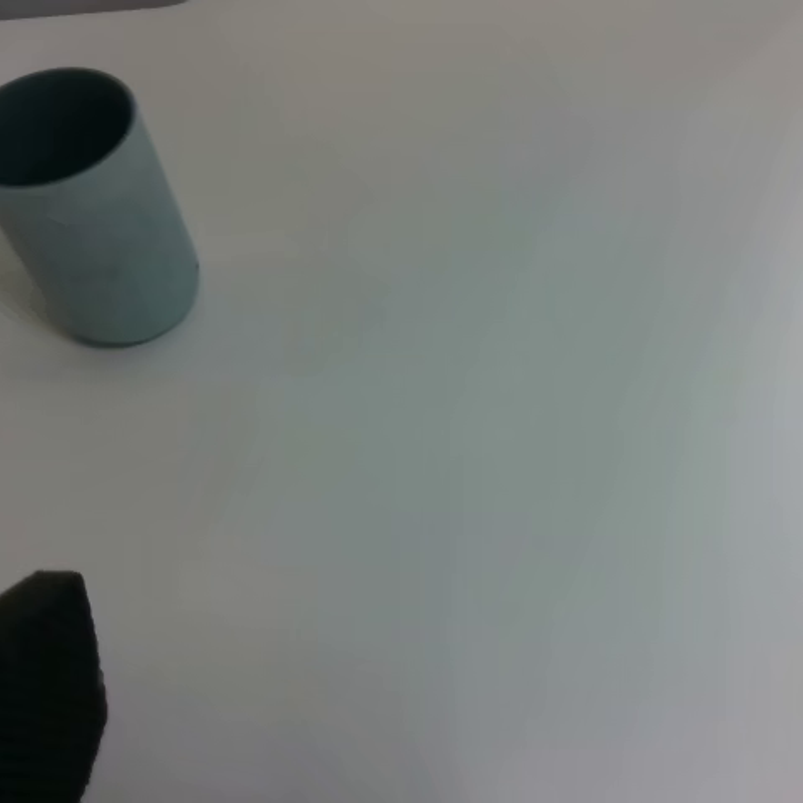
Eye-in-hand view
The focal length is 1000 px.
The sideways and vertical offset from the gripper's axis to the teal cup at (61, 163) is 18.5 cm left and 0.6 cm up.
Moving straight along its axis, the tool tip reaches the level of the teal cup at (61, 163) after 33.6 cm.
